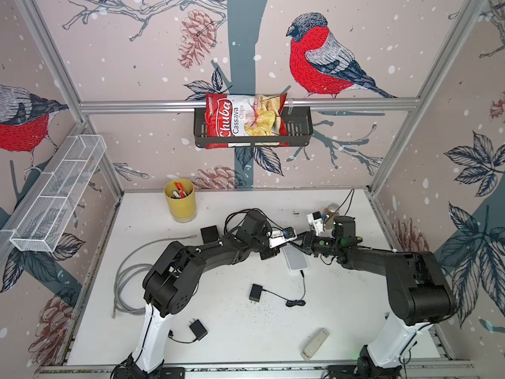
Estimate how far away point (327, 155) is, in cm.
115.2
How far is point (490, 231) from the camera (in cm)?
70.0
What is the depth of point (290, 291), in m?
0.925
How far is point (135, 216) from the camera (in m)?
1.144
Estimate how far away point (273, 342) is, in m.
0.818
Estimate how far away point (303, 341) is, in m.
0.816
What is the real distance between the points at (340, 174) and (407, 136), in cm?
29.2
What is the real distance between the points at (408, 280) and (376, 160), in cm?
79.8
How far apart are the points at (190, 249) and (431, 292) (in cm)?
48.1
